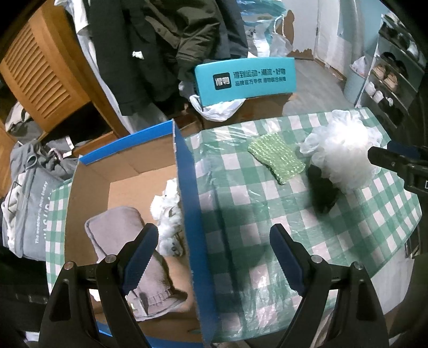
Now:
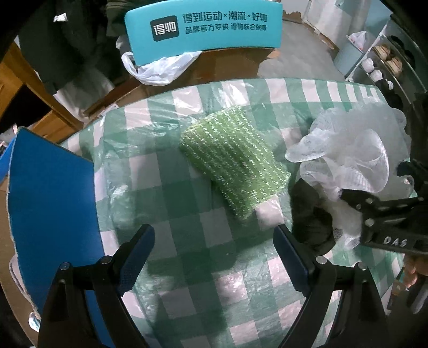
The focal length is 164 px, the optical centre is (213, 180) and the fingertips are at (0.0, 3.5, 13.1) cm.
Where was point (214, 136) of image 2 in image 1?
[266, 145]
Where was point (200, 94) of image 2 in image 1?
[256, 125]
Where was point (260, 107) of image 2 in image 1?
[286, 132]
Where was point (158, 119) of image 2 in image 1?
[234, 136]
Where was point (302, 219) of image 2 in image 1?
[314, 184]
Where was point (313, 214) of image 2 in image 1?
[320, 181]
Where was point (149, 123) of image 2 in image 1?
[230, 138]
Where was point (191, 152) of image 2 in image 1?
[255, 152]
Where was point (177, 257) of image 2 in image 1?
[250, 204]
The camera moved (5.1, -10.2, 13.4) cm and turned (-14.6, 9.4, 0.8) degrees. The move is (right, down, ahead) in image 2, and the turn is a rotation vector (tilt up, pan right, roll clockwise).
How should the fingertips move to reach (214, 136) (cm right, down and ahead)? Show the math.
Same point in image 1: (266, 145)
Lens distortion: small
Corrected for the turn = (266, 145) rotated by (14.6, -9.4, -0.8) degrees = (240, 99)
Disparity in y = 99 - 136 = -37 px
Pixels from centre = 99 - 180 = -81 px
Depth = (focal length * move down - pixels from centre * move ahead) / disparity = (164 * (-10.2) - (-81) * 13.4) / (-37) = (-1672.8 - (-1085.4)) / (-37) = -587.4 / (-37) = 15.9 cm
Right of the camera = (x - centre x) * depth / focal length = (214 - 213) * 15.9 / 164 = 0.1 cm
Down from the camera = (y - centre y) * depth / focal length = (136 - 180) * 15.9 / 164 = -4.3 cm
Offset = (right, down, depth) - fingertips = (0.1, -4.3, 15.9) - (0.0, 3.5, 13.1) = (0.1, -7.8, 2.8) cm
If I closed now, would that point be between the fingertips? no
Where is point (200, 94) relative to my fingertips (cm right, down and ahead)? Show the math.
Same point in image 1: (256, 125)
Lens distortion: too large to triangulate
Depth: about 16.5 cm
Right of the camera: about -1.4 cm
Down from the camera: about -9.5 cm
Offset = (right, down, depth) - fingertips = (-1.4, -9.5, 16.5) - (0.0, 3.5, 13.1) = (-1.4, -13.0, 3.4) cm
If I closed now, would that point be between the fingertips? no
